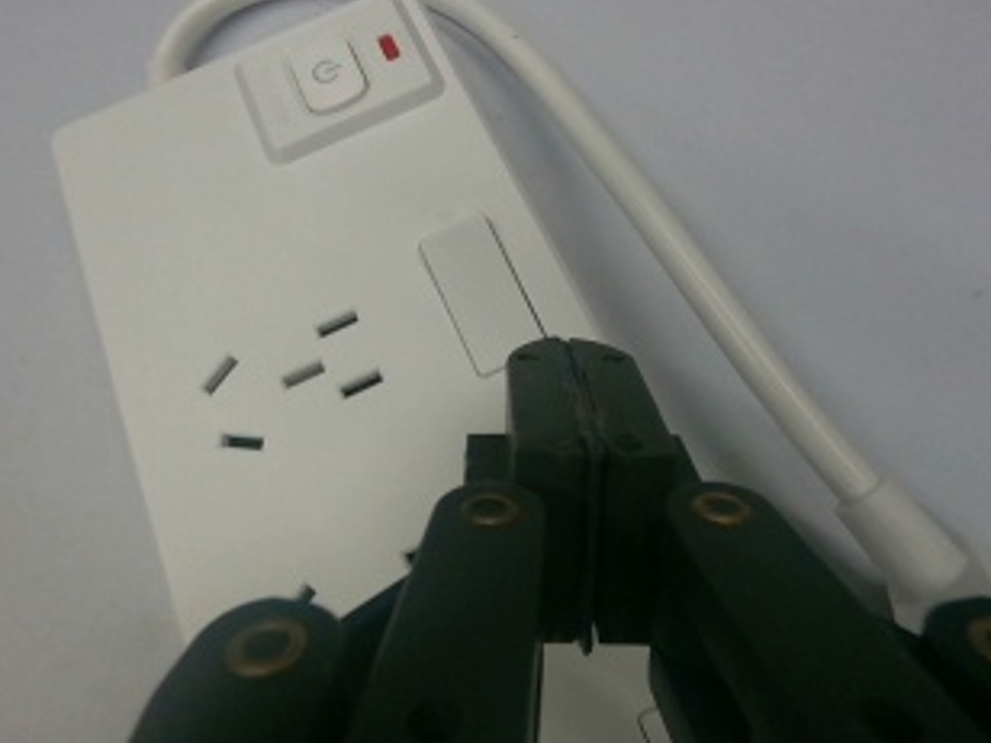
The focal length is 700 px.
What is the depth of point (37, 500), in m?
0.15
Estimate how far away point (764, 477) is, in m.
0.14
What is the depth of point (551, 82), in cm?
15.2
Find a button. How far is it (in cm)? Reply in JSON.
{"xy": [333, 82], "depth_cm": 14.2}
